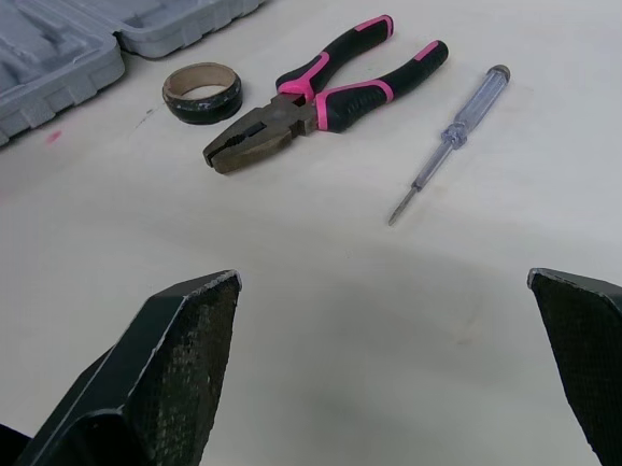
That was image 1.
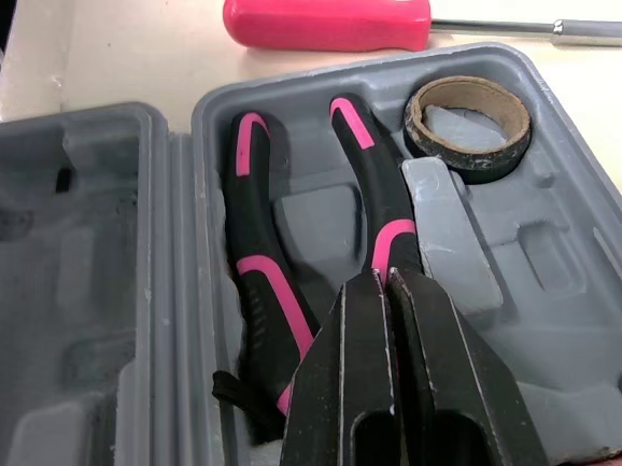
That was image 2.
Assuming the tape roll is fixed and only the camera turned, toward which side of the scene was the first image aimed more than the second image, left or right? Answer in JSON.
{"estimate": "right"}
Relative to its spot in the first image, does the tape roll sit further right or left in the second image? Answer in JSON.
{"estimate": "right"}
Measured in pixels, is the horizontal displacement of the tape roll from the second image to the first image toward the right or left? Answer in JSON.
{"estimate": "left"}
